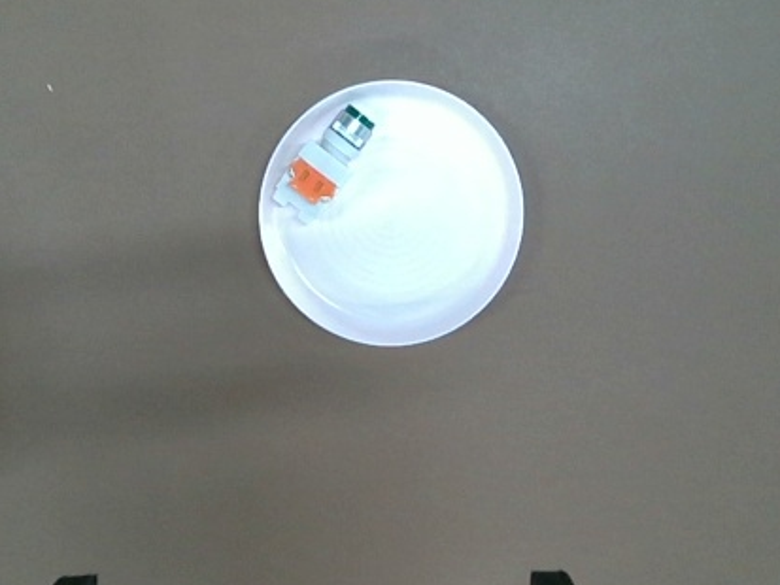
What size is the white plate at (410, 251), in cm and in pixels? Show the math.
Physical size ~ 18.5 cm
Opposite edges: (390, 80), (390, 344)
Apparent size = 344 - 80 = 264 px
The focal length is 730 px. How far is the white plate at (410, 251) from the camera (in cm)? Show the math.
Distance from the camera = focal length * physical size / apparent size = 730 * 18.5 / 264 = 51.2 cm
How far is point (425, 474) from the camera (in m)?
0.568
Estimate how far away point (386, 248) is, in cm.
52.7
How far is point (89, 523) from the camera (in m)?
0.586
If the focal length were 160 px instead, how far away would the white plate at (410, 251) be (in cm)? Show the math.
Distance from the camera = focal length * physical size / apparent size = 160 * 18.5 / 264 = 11.2 cm
